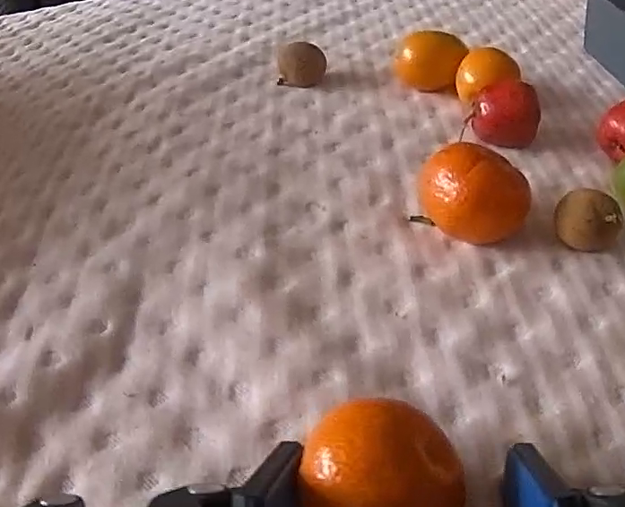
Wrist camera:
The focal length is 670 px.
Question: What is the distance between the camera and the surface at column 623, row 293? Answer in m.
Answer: Maybe 0.211 metres.

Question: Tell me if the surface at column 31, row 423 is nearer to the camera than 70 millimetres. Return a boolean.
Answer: False

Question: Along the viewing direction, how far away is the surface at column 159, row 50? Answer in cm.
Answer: Close to 41.7 centimetres.

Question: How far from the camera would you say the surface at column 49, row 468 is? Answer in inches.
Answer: Looks like 6.8 inches.

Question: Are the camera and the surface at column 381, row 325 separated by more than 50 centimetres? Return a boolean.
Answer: False

